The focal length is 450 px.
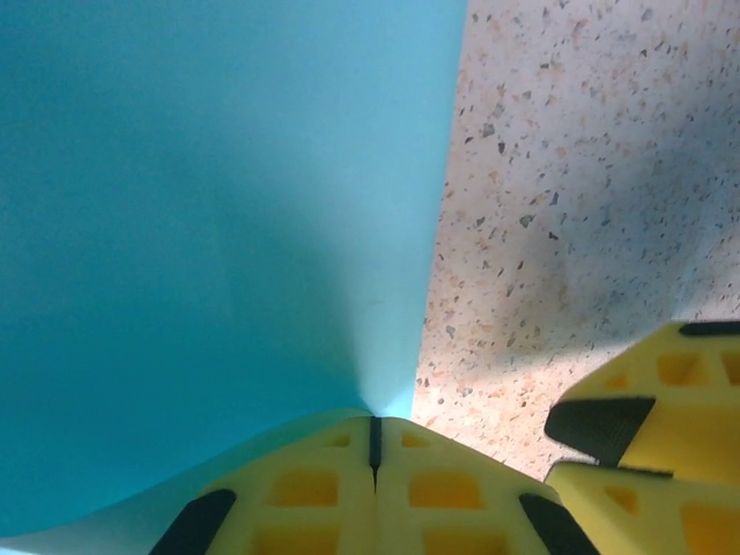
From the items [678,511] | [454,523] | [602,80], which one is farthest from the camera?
[602,80]

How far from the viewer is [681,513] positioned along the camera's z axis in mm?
79

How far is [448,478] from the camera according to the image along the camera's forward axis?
6.9 cm

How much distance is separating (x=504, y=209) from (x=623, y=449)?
0.066 meters

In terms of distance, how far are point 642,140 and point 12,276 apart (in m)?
0.141

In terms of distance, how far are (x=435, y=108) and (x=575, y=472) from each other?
3.10 inches

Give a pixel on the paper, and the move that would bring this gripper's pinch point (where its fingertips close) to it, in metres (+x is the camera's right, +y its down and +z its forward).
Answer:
(209, 232), offset (-0.028, -0.042, -0.018)

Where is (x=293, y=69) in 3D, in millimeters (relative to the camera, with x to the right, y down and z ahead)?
(-12, -33, 71)

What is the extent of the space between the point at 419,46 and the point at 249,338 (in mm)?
62

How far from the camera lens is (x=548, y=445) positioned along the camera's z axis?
6.14 inches

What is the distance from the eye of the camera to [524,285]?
11.8 centimetres

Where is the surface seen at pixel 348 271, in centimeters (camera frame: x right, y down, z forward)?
(-0.4, -0.1, 9.1)

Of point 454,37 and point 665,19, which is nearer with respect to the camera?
point 454,37

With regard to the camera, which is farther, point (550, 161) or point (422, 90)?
point (550, 161)

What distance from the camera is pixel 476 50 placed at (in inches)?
3.39

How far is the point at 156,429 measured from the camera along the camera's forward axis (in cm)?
8.3

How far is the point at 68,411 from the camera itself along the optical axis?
0.242ft

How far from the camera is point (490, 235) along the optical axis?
0.106m
